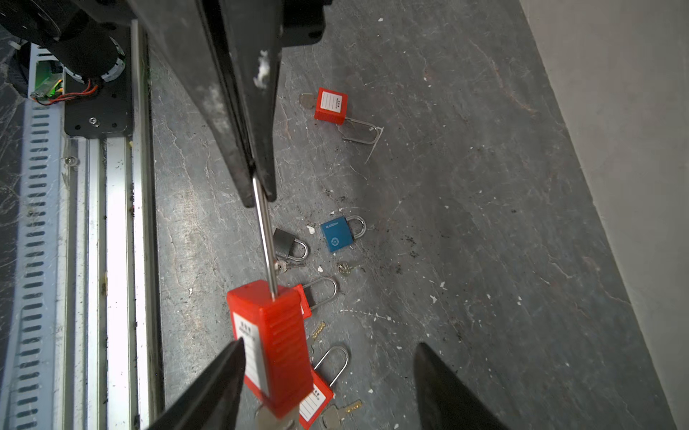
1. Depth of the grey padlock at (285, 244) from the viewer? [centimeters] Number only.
31.5
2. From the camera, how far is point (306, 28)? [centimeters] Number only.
12.3
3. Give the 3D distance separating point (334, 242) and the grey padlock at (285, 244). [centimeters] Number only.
6.3
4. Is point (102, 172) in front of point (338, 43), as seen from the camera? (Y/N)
Y
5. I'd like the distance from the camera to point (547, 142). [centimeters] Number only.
44.1
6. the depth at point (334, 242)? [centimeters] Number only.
32.4
